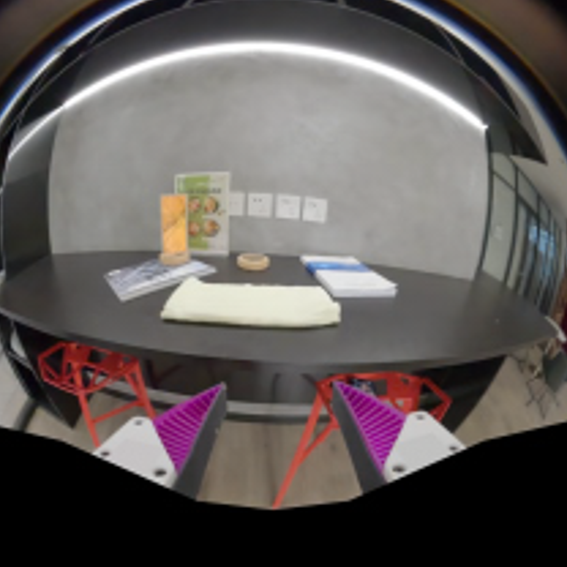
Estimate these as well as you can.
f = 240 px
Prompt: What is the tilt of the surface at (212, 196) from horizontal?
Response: 90 degrees.

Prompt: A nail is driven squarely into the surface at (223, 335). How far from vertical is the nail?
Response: 0 degrees.

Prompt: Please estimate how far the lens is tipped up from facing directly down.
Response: 68 degrees.

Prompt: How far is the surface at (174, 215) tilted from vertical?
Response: 4 degrees.

